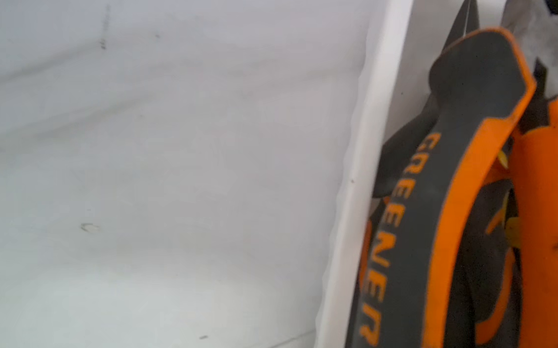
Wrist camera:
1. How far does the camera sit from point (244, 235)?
135 mm
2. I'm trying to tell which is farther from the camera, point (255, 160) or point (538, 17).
point (255, 160)
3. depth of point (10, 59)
127 mm
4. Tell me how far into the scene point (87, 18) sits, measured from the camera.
129 mm
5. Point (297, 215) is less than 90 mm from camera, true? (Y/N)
N
